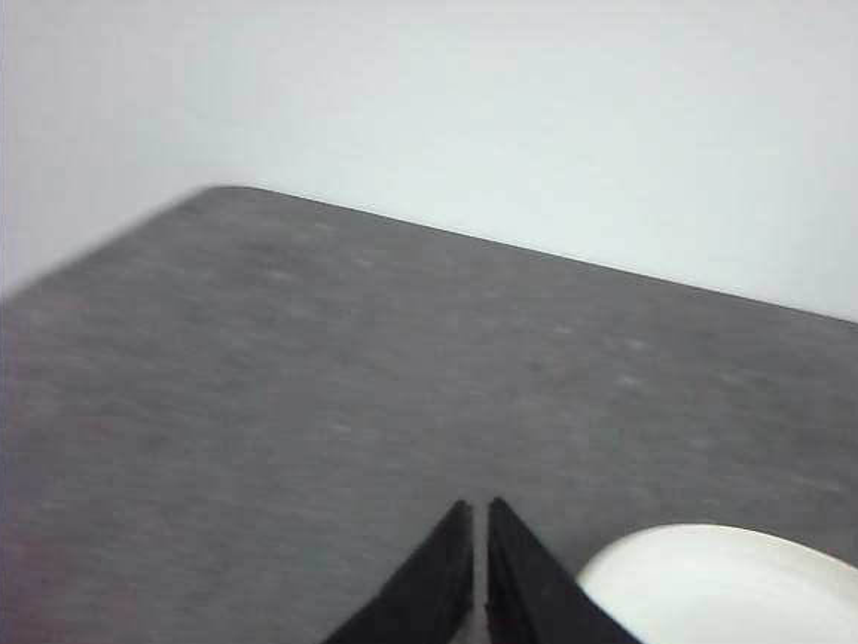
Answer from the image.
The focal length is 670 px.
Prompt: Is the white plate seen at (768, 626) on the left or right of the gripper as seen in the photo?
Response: right

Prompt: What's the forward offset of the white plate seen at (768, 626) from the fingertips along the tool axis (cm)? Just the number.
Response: 14.9

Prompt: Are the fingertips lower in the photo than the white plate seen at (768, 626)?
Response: no

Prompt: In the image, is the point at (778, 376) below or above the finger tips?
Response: above

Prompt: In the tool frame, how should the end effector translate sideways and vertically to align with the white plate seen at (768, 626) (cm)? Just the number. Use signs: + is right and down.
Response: 13.3, 15.9

